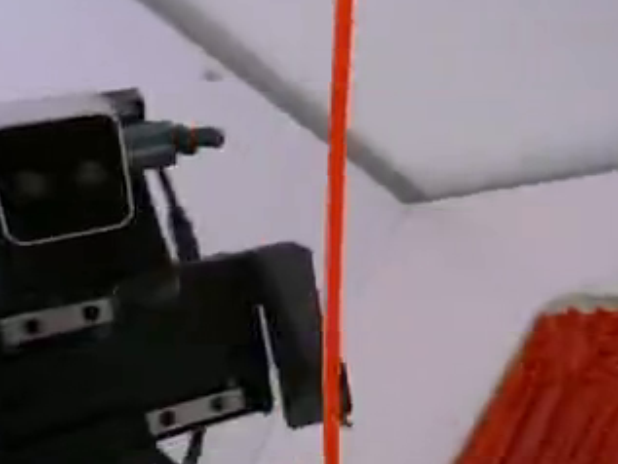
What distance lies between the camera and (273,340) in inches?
10.54

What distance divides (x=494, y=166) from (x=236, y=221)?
31.5cm

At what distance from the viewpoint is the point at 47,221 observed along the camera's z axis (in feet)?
0.82

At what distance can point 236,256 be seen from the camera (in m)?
0.28

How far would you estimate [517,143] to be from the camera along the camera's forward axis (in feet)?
2.48

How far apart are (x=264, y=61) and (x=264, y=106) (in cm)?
5.4

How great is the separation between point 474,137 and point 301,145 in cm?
25.5

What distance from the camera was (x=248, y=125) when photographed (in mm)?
954

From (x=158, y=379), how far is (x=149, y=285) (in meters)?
0.04

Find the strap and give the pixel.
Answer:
[344,96]

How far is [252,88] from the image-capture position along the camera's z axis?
3.139ft

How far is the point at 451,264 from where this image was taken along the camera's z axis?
0.81 metres

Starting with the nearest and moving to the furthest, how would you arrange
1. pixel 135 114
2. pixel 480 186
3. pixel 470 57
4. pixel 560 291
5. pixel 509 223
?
pixel 135 114 → pixel 560 291 → pixel 470 57 → pixel 509 223 → pixel 480 186

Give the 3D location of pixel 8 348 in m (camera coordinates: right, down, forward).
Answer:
(-0.103, 0.040, 0.264)

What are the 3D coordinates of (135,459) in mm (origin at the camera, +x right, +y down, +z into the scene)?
(-61, 81, 268)

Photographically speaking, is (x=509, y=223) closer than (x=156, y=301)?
No

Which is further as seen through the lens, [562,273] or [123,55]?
[123,55]

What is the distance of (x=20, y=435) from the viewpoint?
0.861ft
